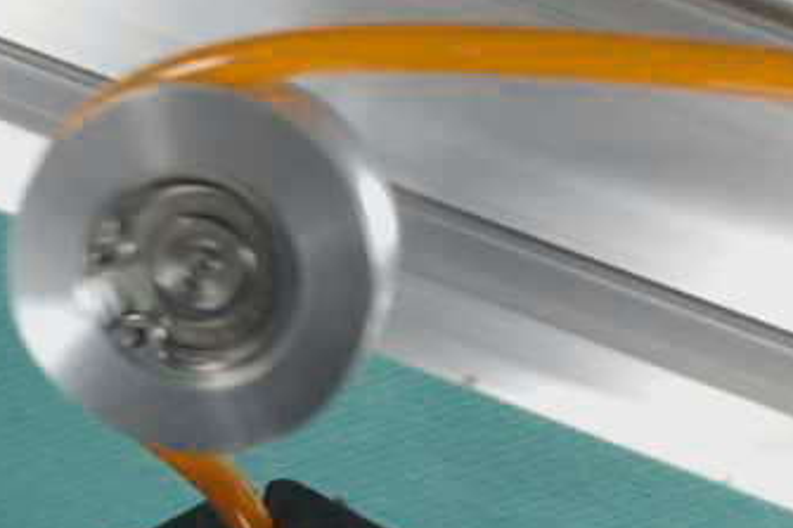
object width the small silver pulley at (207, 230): 3.5 centimetres
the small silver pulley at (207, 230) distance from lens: 13.8 centimetres
